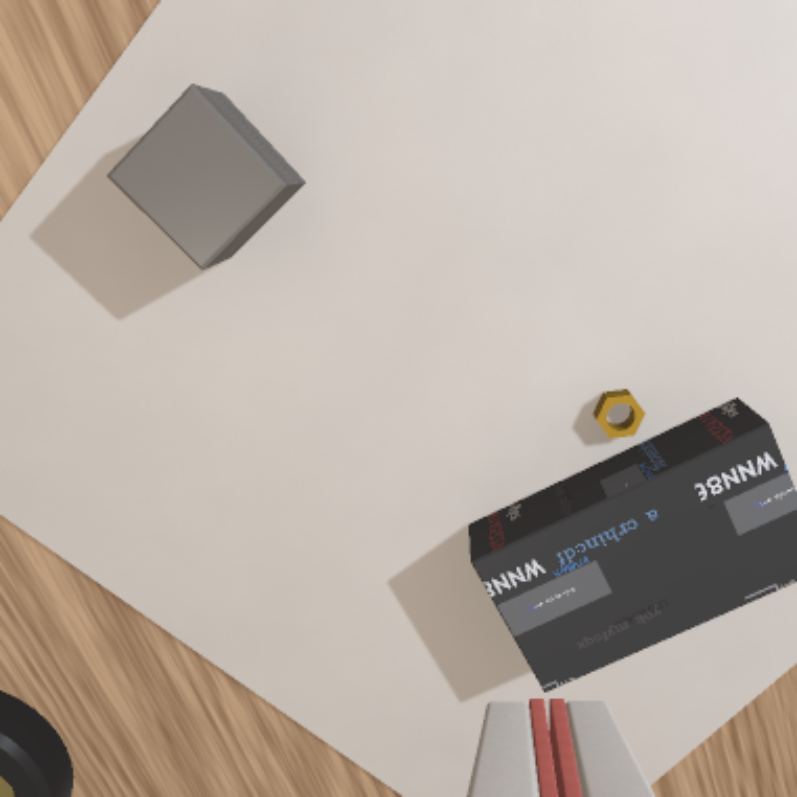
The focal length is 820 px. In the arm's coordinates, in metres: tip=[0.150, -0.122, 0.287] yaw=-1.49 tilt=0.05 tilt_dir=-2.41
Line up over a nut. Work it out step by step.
Nut: at (628, 423)
Where the gripper would land: (484, 378)
Gap right in the image ≈ 0.055 m
Gap up in the image ≈ -0.016 m
Image right, in the arm's axes = (cos(yaw), sin(yaw)) = (cos(-1.49), sin(-1.49)) = (0.081, -0.997)
Image up, in the arm's axes = (-sin(yaw), cos(yaw)) = (0.997, 0.081)
Move = gap right * image right + gap up * image up = 0.055 * (0.081, -0.997) + (-0.016) * (0.997, 0.081) = (-0.011, -0.056) m
Goal = tip + move = (0.150, -0.122) + (-0.011, -0.056) = (0.139, -0.178) m
Distance to move = sqrt((-0.011)^2 + (-0.056)^2) = 0.057 m
Lined up before the move (within 0.02 m)? 0.057 >= 0.02, so no
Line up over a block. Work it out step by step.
Block: at (206, 176)
Where the gripper would land: (484, 378)
Gap right in the image ≈ -0.084 m
Gap up in the image ≈ 0.073 m
Image right, in the arm's axes = (cos(yaw), sin(yaw)) = (cos(-1.49), sin(-1.49)) = (0.081, -0.997)
Image up, in the arm's axes = (-sin(yaw), cos(yaw)) = (0.997, 0.081)
Move = gap right * image right + gap up * image up = -0.084 * (0.081, -0.997) + 0.073 * (0.997, 0.081) = (0.066, 0.090) m
Goal = tip + move = (0.150, -0.122) + (0.066, 0.090) = (0.216, -0.032) m
Distance to move = sqrt(0.066^2 + 0.090^2) = 0.112 m
Lined up before the move (within 0.02 m)? 0.112 >= 0.02, so no
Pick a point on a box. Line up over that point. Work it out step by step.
Box: at (645, 544)
Where the gripper would land: (484, 378)
Gap right in the image ≈ 0.057 m
Gap up in the image ≈ -0.054 m
Image right, in the arm's axes = (cos(yaw), sin(yaw)) = (cos(-1.49), sin(-1.49)) = (0.081, -0.997)
Image up, in the arm's axes = (-sin(yaw), cos(yaw)) = (0.997, 0.081)
Move = gap right * image right + gap up * image up = 0.057 * (0.081, -0.997) + (-0.054) * (0.997, 0.081) = (-0.049, -0.061) m
Goal = tip + move = (0.150, -0.122) + (-0.049, -0.061) = (0.101, -0.183) m
Distance to move = sqrt((-0.049)^2 + (-0.061)^2) = 0.078 m
Lined up before the move (within 0.02 m)? 0.078 >= 0.02, so no
